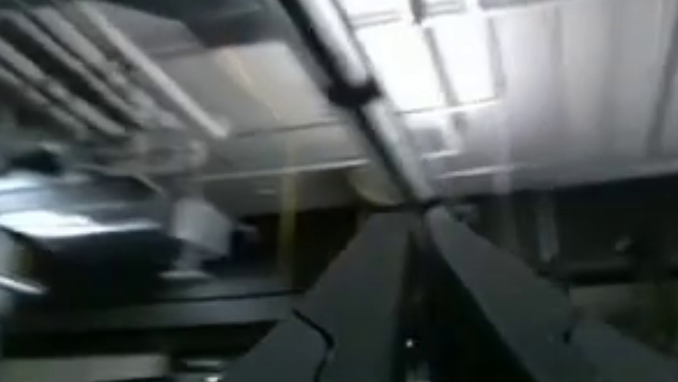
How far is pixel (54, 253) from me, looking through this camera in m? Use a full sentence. The camera is separated from pixel (54, 253) by 5.09 m.
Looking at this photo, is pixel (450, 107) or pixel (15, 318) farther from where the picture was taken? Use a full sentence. Between pixel (450, 107) and pixel (15, 318), the greater distance from the camera belongs to pixel (15, 318).
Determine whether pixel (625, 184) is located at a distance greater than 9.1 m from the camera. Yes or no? No.
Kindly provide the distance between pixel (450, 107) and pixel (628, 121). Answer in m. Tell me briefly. Straight-line distance, pixel (450, 107) to pixel (628, 121): 0.86 m.
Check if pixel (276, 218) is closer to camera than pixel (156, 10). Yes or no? No.
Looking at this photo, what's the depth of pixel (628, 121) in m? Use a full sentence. By my estimate, pixel (628, 121) is 3.48 m from the camera.
